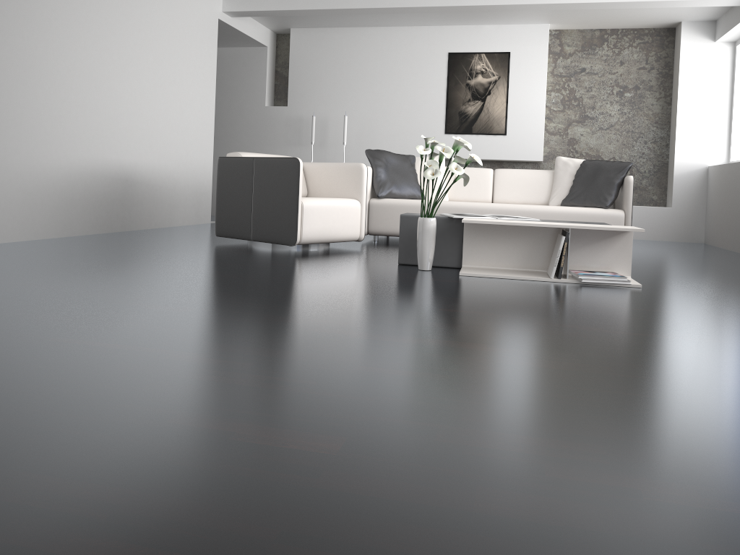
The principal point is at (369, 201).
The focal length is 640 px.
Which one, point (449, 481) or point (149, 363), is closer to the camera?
point (449, 481)

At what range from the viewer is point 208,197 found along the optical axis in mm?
6989

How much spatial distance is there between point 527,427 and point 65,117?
4.46 m

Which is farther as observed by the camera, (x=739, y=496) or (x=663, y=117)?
(x=663, y=117)

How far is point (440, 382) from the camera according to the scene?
1.58 meters

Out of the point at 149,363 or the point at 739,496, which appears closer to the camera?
the point at 739,496

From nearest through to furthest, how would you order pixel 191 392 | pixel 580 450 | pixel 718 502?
1. pixel 718 502
2. pixel 580 450
3. pixel 191 392

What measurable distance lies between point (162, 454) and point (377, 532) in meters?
0.43

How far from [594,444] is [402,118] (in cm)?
691

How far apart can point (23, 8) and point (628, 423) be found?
4.52m

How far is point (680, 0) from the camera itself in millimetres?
5999

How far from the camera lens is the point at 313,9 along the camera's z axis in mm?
6842

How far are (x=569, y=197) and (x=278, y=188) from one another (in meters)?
2.62

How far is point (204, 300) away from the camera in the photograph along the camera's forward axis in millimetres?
2517

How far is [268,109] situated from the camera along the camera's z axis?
27.5ft

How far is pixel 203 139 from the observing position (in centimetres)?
682

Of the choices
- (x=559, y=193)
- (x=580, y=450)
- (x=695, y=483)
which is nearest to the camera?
(x=695, y=483)

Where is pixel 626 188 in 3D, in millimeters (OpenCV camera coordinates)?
(2083, -99, 5174)

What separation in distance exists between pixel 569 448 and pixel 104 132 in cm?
486

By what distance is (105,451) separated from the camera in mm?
1106

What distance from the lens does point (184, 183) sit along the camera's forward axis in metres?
6.48

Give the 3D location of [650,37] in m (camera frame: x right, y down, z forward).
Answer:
(3.33, -1.94, 7.55)

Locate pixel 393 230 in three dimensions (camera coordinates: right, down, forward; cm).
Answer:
(20, 25, 551)
